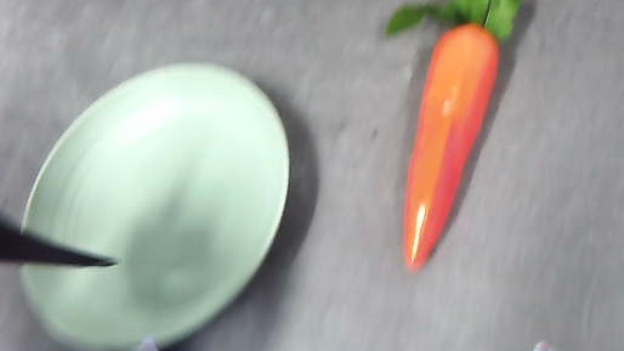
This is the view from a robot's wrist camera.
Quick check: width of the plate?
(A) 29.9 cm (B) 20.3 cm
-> (B) 20.3 cm
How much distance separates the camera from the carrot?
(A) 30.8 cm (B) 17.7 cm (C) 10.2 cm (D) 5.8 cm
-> (A) 30.8 cm
